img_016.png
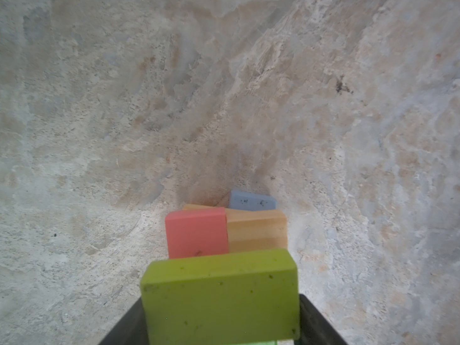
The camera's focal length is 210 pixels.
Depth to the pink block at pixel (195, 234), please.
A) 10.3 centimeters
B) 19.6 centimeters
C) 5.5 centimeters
A
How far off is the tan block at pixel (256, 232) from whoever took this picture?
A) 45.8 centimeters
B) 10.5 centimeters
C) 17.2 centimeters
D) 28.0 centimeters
B
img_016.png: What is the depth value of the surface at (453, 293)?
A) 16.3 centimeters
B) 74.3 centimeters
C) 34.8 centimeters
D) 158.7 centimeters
A
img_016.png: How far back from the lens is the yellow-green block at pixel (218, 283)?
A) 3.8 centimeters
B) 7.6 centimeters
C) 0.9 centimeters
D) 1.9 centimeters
B
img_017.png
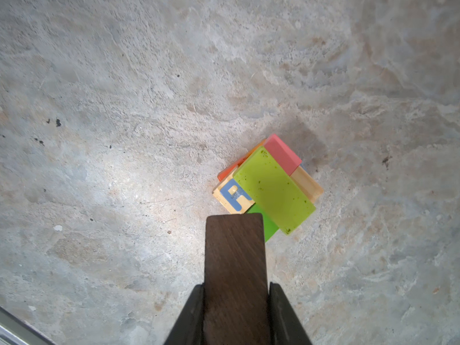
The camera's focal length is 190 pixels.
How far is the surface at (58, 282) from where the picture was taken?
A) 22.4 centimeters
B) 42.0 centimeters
A
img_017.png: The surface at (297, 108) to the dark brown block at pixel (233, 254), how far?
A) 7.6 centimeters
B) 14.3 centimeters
B
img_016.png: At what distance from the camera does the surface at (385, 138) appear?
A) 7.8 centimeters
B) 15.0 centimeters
B
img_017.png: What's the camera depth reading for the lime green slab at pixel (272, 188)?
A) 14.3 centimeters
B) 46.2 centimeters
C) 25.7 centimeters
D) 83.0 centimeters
A
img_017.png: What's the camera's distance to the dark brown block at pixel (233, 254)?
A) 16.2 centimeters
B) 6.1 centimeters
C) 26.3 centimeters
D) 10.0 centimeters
D
